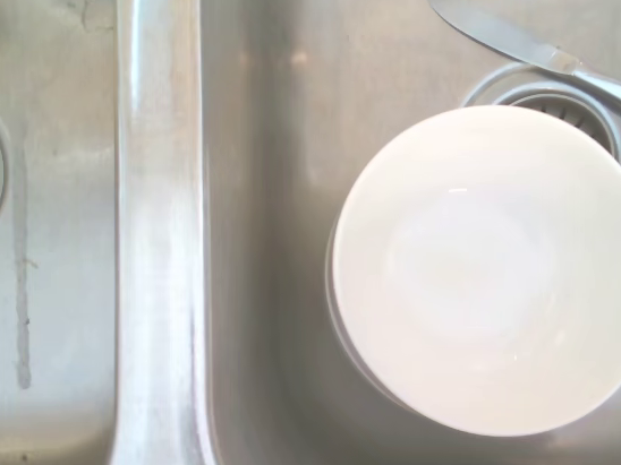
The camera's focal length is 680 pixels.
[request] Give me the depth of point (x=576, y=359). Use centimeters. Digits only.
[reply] 31
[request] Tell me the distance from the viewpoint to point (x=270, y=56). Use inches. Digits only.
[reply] 16
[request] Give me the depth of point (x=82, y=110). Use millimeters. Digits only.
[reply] 410
